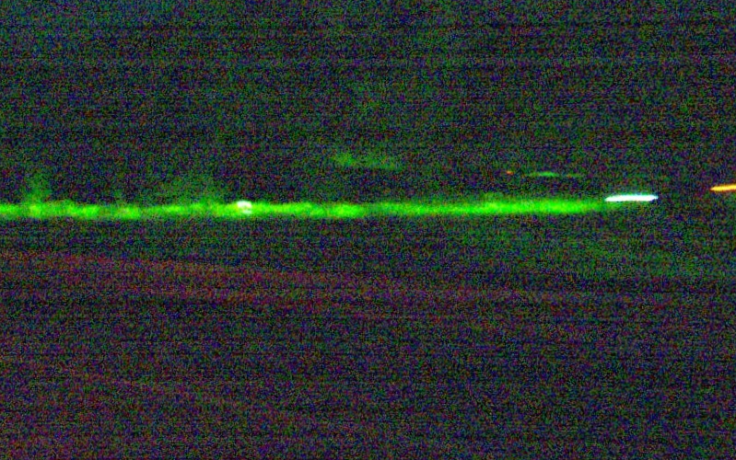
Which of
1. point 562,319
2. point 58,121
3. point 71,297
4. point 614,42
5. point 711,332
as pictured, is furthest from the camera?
point 58,121

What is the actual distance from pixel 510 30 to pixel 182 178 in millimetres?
21482

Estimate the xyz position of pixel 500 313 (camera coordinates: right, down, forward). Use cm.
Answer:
(82, 52, 622)

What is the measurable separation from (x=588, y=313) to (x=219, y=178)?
57.5 metres

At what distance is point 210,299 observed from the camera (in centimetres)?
760

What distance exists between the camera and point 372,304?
22.2ft

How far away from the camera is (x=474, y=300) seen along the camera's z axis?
6.36 metres

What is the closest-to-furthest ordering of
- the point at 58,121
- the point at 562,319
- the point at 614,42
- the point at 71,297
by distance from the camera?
the point at 562,319, the point at 71,297, the point at 614,42, the point at 58,121

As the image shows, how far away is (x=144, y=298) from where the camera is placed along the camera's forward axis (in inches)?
358

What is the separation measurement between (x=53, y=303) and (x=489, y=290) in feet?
14.9

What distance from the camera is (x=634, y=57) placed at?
4764 centimetres

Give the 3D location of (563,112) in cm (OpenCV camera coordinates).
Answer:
(972, -591, 4925)

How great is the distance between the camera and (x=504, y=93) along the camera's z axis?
56142 millimetres

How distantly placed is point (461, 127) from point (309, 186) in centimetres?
1006

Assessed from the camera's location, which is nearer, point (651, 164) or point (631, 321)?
point (631, 321)

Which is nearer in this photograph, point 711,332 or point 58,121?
point 711,332

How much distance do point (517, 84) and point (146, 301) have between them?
48350 millimetres

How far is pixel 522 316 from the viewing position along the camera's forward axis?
245 inches

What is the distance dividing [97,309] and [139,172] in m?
49.7

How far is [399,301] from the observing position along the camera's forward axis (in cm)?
673

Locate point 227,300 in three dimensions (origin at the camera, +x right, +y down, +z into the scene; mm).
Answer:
(-1158, 564, 7526)

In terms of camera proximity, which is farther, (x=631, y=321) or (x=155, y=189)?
(x=155, y=189)

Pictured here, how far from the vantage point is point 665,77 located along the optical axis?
49461 mm
